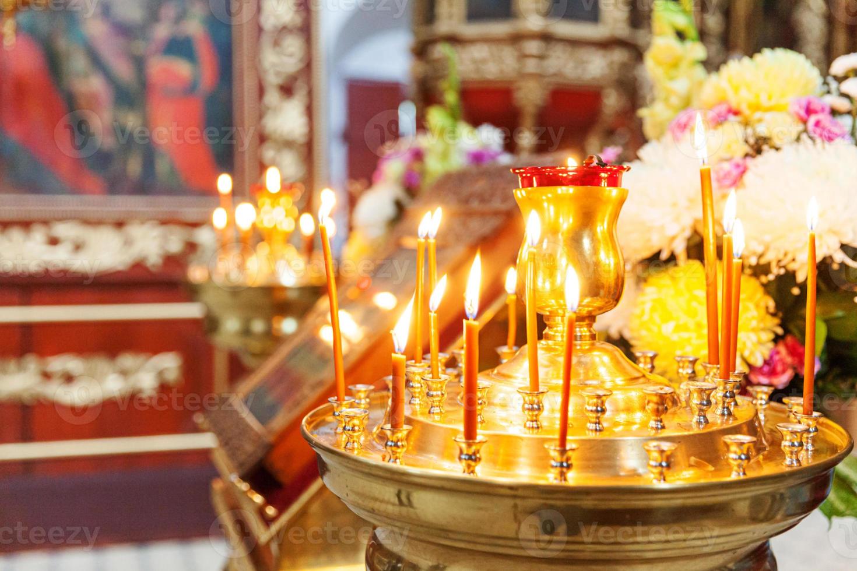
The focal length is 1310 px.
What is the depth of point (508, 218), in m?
1.35
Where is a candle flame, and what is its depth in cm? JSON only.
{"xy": [473, 288], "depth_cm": 76.9}
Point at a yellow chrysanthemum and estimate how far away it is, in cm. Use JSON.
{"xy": [687, 319], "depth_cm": 102.5}
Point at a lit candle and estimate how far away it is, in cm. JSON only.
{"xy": [707, 240], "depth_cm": 88.3}
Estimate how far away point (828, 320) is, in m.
1.03
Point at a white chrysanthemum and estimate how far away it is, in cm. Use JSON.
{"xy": [660, 200], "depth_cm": 105.3}
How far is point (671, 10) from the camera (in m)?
1.27
